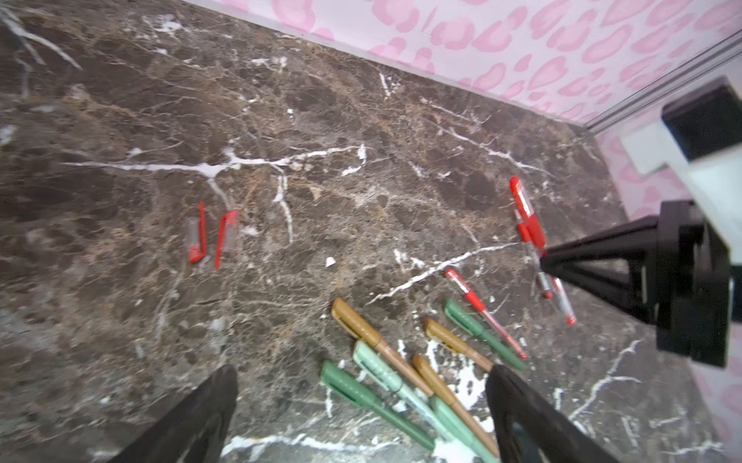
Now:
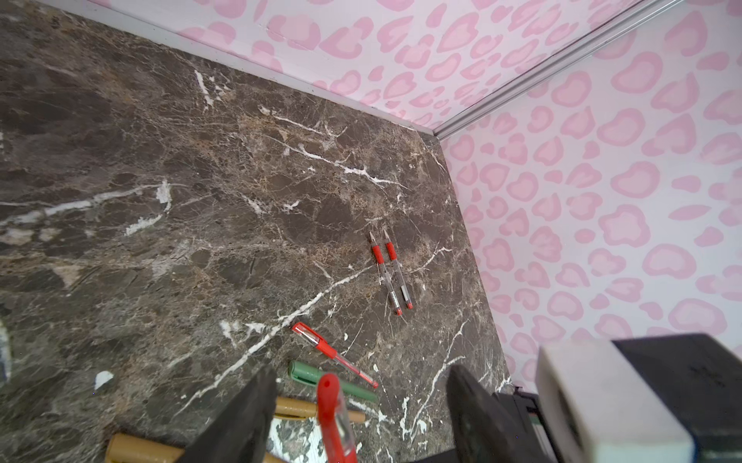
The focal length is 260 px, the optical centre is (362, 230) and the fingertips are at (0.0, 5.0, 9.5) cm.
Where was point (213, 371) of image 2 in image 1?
[389, 283]
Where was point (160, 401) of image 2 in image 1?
[358, 290]
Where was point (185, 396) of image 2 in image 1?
[372, 293]
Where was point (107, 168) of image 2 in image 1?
[334, 133]
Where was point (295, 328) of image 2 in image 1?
[447, 273]
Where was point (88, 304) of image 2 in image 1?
[324, 213]
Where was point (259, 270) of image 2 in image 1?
[420, 219]
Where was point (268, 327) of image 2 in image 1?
[426, 266]
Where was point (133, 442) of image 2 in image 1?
[347, 307]
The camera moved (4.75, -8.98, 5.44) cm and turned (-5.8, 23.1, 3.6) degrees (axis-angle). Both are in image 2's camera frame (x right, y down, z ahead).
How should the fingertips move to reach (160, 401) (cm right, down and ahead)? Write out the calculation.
Match in image 1: (358, 290)
Lens distortion: small
With the camera's turn undone = (358, 290) rotated by (5.8, -23.1, -3.6) degrees = (251, 270)
Parallax in y = 270 - 401 = -131 px
Pixels from centre = 270 - 230 = 40 px
Depth = (focal length * move down - pixels from centre * move ahead) / parallax = (260 * (-8.98) - 40 * 5.44) / (-131) = (-2334.8 - 217.6) / (-131) = -2552.4 / (-131) = 19.5 cm
Right of the camera ≈ -15.2 cm
Down from the camera ≈ 12.0 cm
From the fingertips = (right, down, depth) - fingertips = (-15.2, 12.0, 19.5) - (0.0, 5.0, 9.5) = (-15.2, 7.0, 10.0) cm
Would closing now pinch that exact spot? no
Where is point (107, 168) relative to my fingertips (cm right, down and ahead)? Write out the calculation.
Match in image 1: (334, 133)
Lens distortion: small
With the camera's turn undone = (334, 133) rotated by (5.8, -23.1, -3.6) degrees = (203, 90)
Parallax in x = 203 - 107 = 96 px
Pixels from centre = 203 - 362 = -159 px
Depth = (focal length * move right - pixels from centre * move ahead) / parallax = (260 * 4.75 - (-159) * 5.44) / 96 = (1235 - (-864.96)) / 96 = 2099.96 / 96 = 21.9 cm
Right of the camera ≈ -21.6 cm
Down from the camera ≈ -5.0 cm
From the fingertips = (right, down, depth) - fingertips = (-21.6, -5.0, 21.9) - (0.0, 5.0, 9.5) = (-21.6, -10.0, 12.4) cm
Would closing now pinch that exact spot? no
